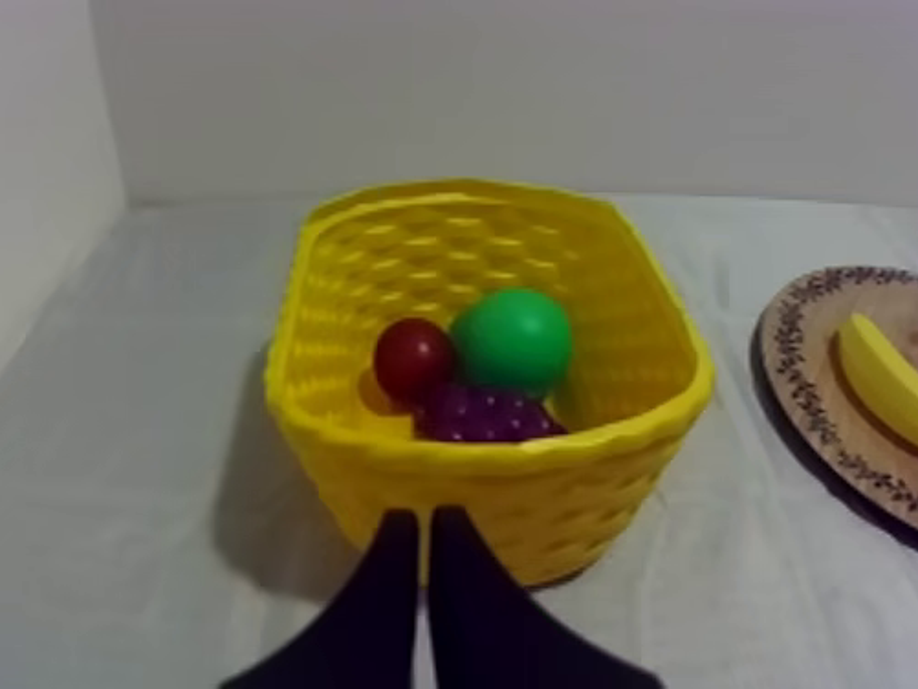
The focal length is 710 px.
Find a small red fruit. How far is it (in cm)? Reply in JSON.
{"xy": [415, 354], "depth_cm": 40.9}
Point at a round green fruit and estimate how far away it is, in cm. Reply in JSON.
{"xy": [512, 339], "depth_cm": 39.8}
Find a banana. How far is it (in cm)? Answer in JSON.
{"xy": [909, 389], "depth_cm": 36.8}
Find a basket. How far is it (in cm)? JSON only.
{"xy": [524, 497], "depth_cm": 25.8}
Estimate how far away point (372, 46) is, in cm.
63.4
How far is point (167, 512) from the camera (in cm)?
37.7
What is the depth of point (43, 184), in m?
0.558
